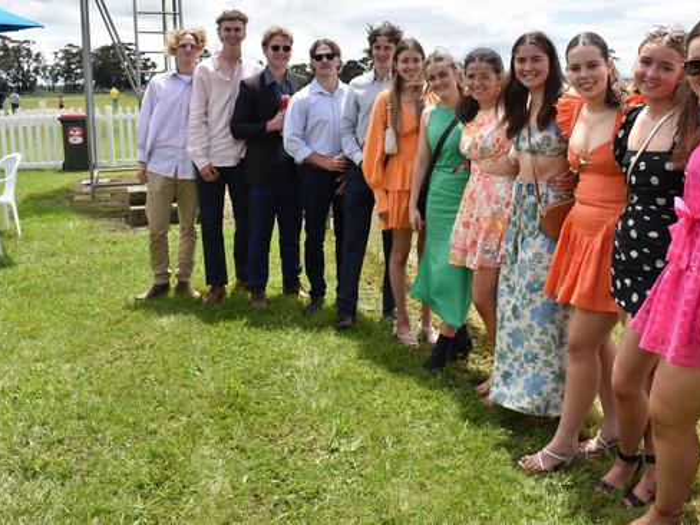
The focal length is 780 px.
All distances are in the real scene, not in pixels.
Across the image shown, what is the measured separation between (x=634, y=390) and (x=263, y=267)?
331 centimetres

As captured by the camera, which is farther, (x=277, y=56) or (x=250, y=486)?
(x=277, y=56)

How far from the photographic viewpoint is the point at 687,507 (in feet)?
9.76

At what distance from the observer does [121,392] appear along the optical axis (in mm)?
4135

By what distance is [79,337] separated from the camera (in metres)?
5.06

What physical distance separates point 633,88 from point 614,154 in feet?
0.99

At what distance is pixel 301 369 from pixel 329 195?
1.42 m

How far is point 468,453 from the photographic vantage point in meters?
3.45

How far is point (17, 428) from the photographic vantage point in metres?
3.73

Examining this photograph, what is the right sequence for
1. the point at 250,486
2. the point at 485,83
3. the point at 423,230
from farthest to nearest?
the point at 423,230, the point at 485,83, the point at 250,486

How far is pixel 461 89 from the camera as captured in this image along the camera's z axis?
4188 mm

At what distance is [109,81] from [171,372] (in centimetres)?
6457

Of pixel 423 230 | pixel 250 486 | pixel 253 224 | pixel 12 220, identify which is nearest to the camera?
pixel 250 486

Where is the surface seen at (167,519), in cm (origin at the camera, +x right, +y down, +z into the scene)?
(-70, 98, 301)

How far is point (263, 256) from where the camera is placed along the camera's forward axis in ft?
18.3

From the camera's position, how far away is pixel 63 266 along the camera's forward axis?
7.02 meters

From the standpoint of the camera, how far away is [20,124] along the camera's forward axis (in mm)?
15071

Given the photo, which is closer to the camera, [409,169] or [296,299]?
[409,169]

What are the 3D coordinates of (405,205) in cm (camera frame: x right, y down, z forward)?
(33, -34, 468)

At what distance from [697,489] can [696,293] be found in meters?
1.40

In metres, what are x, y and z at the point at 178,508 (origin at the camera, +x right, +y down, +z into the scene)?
(-0.67, 0.96, 3.08)

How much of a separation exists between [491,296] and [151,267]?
3453 mm

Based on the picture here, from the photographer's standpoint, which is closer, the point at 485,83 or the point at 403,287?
the point at 485,83
